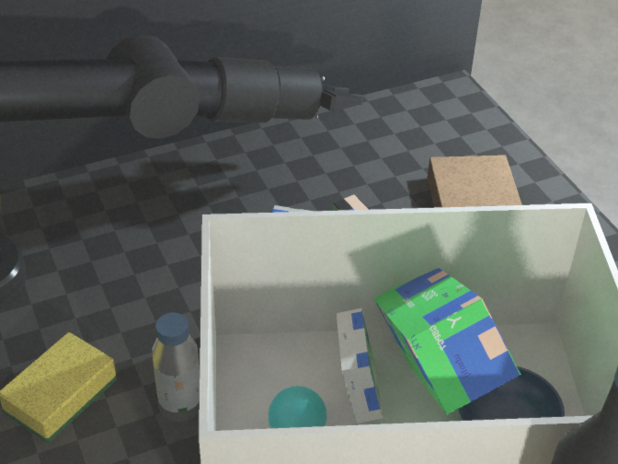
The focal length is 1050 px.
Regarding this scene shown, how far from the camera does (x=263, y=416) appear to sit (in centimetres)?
103.8

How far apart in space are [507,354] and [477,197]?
1.214 ft

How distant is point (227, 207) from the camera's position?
1268 millimetres

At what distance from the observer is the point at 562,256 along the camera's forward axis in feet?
3.500

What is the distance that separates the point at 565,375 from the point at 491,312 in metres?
0.100

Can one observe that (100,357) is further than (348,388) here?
Yes

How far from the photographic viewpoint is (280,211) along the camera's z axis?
1.225 meters

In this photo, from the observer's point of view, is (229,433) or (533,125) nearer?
(229,433)

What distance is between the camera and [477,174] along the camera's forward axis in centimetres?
126.9

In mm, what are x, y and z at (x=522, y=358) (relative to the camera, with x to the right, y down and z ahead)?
(224, 133, 1099)

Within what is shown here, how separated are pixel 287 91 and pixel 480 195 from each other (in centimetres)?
26.2

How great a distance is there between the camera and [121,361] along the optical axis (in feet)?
3.574

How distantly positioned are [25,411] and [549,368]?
1.738 feet

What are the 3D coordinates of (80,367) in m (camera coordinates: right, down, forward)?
(-0.227, 0.135, 1.040)

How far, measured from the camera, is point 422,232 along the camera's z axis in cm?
103.1

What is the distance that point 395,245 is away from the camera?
104.1cm

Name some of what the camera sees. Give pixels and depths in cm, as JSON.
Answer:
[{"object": "box", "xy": [359, 365], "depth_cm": 97.6}, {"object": "ball", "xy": [297, 409], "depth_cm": 97.8}, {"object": "sponge", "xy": [58, 387], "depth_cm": 102.2}]

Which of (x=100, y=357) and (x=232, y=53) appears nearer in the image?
(x=100, y=357)
